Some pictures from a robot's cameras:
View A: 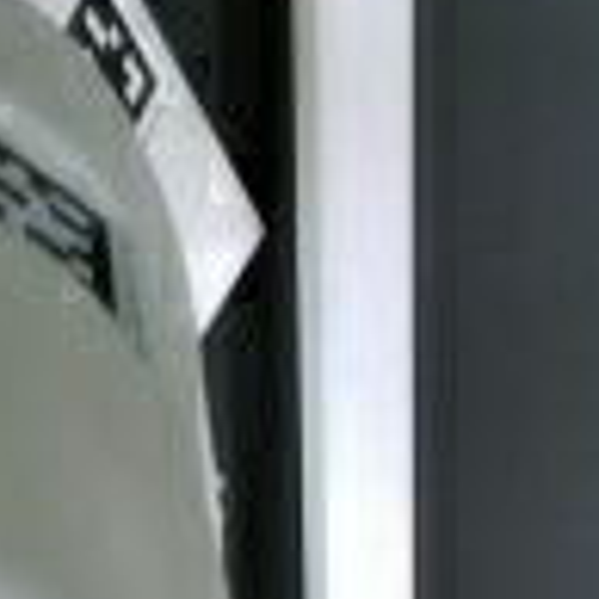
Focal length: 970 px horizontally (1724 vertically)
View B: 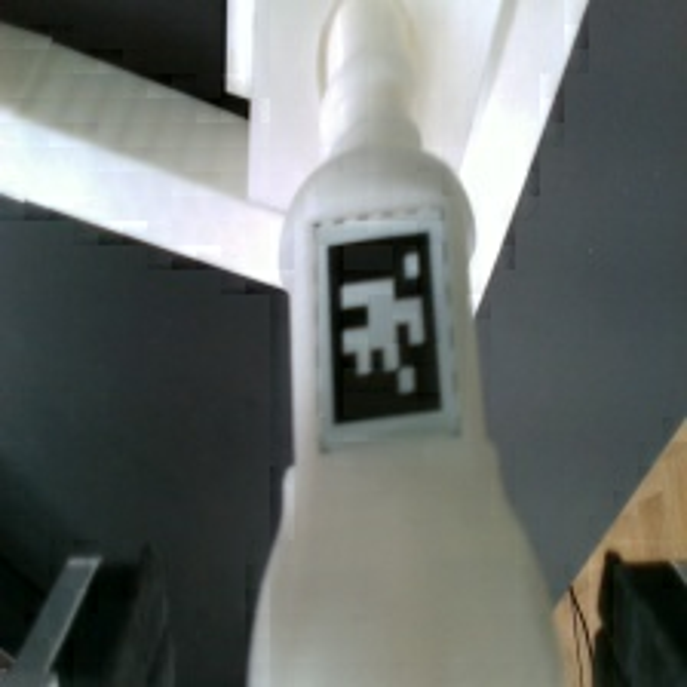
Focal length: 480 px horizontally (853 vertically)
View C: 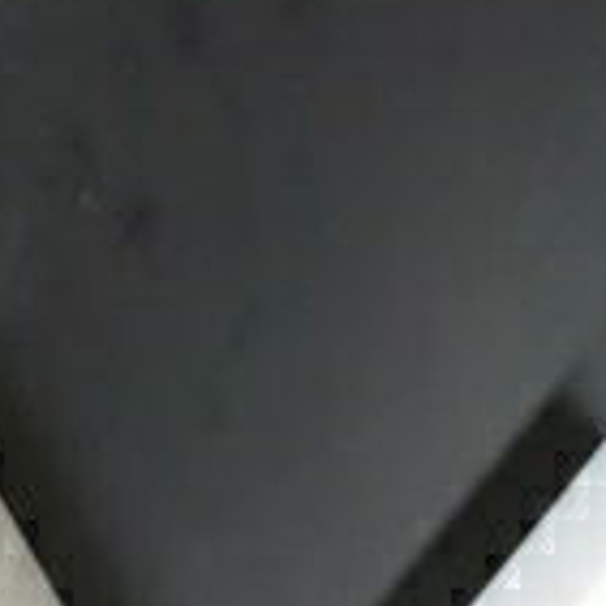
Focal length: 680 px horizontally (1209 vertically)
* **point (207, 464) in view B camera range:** 286 mm
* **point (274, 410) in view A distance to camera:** 251 mm
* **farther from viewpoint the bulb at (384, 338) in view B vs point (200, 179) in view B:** point (200, 179) in view B
